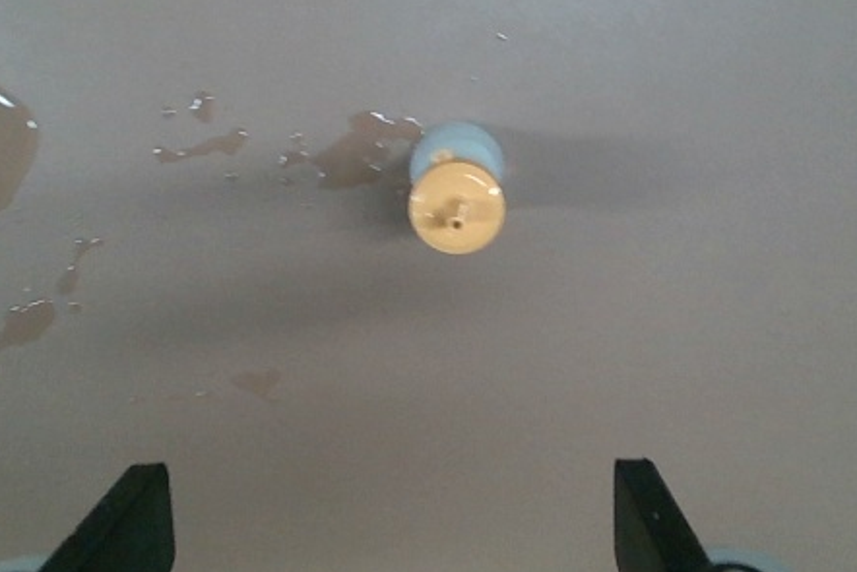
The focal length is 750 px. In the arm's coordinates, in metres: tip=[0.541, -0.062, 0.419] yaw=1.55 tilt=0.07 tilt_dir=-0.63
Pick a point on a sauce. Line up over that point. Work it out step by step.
Sauce: pixel (456, 194)
Where the gripper would land: (439, 220)
Gap right in the picture ≈ 0.010 m
Gap up in the picture ≈ 0.014 m
Picture right, in the arm's axes = (cos(yaw), sin(yaw)) = (cos(1.55), sin(1.55)) = (0.021, 1.000)
Picture up, in the arm's axes = (-sin(yaw), cos(yaw)) = (-1.000, 0.021)
Move = gap right · picture right + gap up · picture up = 0.010 · (0.021, 1.000) + 0.014 · (-1.000, 0.021) = (-0.014, 0.010) m
New position = tip + move = (0.541, -0.062) + (-0.014, 0.010) = (0.527, -0.052) m
Length of the move = √((-0.014)² + 0.010²) = 0.017 m
Lined up already (within 0.02 m)? 0.017 < 0.02, so yes
